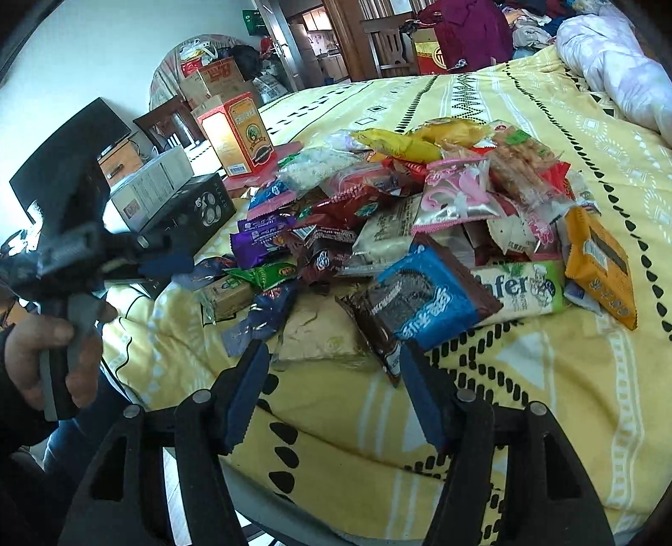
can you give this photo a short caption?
a pile of packaged snacks on a bed

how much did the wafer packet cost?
can't tell, no price is visible

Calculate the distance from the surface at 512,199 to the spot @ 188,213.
Best guess: 0.364 m.

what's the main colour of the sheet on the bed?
pale yellow

